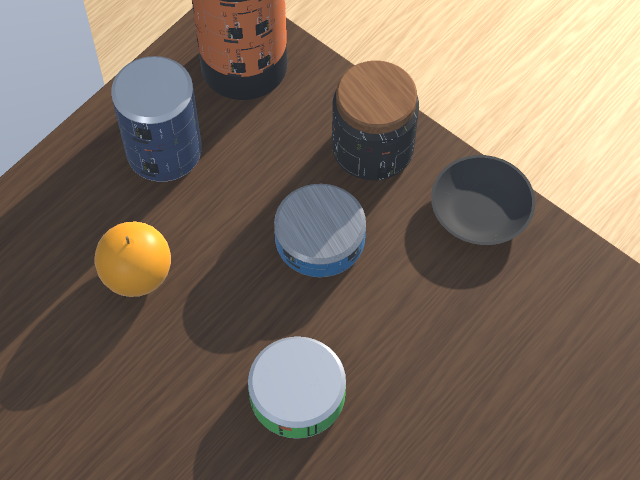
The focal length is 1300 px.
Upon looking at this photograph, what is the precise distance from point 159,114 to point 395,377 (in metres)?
0.316

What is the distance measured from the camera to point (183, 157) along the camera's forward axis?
4.046 feet

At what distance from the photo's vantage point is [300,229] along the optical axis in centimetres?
119.6

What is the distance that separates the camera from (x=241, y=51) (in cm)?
123.5

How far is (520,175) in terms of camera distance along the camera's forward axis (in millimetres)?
1243

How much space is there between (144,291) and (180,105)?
171 mm

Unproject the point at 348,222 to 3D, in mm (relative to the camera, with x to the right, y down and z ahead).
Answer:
(26, -16, 1200)

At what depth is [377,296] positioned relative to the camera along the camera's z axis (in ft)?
3.948

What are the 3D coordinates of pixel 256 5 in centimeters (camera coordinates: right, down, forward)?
(-5.8, -21.3, 118.1)

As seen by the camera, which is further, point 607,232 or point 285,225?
point 607,232

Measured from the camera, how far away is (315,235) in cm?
119.4

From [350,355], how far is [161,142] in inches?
10.26

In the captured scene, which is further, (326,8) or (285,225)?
(326,8)

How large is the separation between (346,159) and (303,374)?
22.7 centimetres

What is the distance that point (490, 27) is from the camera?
2348 millimetres

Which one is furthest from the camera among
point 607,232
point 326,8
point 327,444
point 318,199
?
point 326,8

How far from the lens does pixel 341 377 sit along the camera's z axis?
1128mm
